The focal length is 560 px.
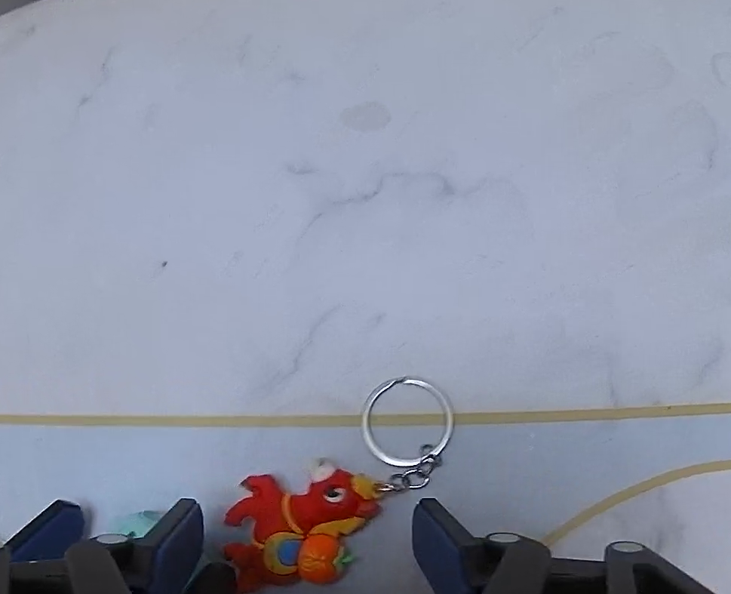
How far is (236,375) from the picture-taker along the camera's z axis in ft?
0.630

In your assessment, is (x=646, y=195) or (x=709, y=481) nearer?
(x=709, y=481)

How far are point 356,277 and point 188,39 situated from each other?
179 millimetres

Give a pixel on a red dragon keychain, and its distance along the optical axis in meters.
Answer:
(299, 529), 0.156 meters

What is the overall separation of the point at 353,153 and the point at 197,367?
10.6cm

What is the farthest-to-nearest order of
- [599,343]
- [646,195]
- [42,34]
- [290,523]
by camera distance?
[42,34] → [646,195] → [599,343] → [290,523]

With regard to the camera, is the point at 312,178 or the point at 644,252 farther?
the point at 312,178

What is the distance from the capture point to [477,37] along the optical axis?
0.838ft

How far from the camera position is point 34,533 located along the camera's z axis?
13.2 centimetres

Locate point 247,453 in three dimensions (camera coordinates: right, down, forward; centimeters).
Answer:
(-3.9, 5.2, 17.9)

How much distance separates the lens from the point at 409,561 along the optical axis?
16.0 centimetres

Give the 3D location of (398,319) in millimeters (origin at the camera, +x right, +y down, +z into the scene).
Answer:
(11, 8, 196)

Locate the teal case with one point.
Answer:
(136,523)

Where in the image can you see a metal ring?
(407, 420)

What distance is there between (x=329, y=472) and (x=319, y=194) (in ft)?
0.355

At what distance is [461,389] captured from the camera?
18.3 cm

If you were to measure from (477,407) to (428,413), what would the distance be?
1.7 cm

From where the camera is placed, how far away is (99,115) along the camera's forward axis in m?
0.260

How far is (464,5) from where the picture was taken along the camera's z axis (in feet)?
0.878

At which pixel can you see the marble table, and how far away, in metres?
[388, 175], 0.223 metres

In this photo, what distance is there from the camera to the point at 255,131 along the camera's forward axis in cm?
24.0
